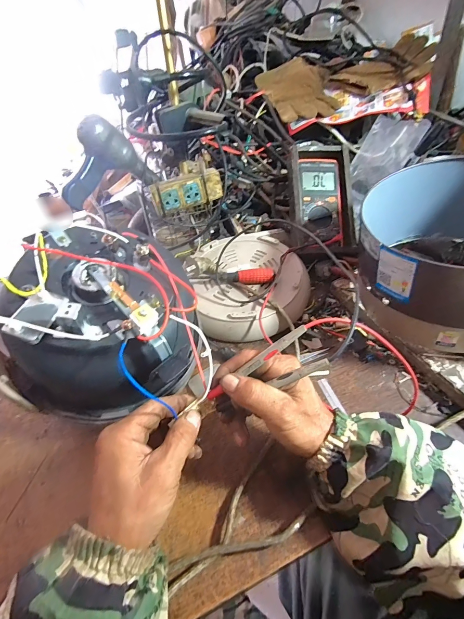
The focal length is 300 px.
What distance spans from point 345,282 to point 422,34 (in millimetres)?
706

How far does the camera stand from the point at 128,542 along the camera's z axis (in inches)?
8.40

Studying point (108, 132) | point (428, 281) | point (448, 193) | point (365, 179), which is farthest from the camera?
point (365, 179)

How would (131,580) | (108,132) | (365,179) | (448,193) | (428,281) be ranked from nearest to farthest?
1. (131,580)
2. (428,281)
3. (448,193)
4. (108,132)
5. (365,179)

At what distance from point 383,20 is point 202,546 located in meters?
1.316

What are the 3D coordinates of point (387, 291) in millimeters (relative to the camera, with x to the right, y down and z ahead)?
(192, -22, 374)

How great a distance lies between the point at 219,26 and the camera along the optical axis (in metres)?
1.029

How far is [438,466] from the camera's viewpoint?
0.844 ft

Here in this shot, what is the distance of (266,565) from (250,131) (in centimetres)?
75.8

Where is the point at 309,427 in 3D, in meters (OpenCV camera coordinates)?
(0.067, 0.103, 0.263)

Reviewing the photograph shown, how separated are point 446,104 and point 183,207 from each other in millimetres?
632

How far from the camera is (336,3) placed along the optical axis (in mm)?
932

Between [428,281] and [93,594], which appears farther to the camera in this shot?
[428,281]

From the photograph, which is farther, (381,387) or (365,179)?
(365,179)

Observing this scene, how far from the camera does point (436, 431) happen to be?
29.5cm

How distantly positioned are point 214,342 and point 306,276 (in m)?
0.188

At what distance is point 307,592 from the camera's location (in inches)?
20.33

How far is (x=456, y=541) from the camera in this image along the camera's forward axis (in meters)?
0.236

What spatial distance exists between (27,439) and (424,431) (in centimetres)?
43.8

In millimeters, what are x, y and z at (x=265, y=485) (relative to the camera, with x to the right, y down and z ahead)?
(37, 197, 339)

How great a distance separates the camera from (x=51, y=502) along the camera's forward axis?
322mm

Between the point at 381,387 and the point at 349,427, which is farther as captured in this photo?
the point at 381,387

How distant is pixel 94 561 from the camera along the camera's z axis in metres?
0.207
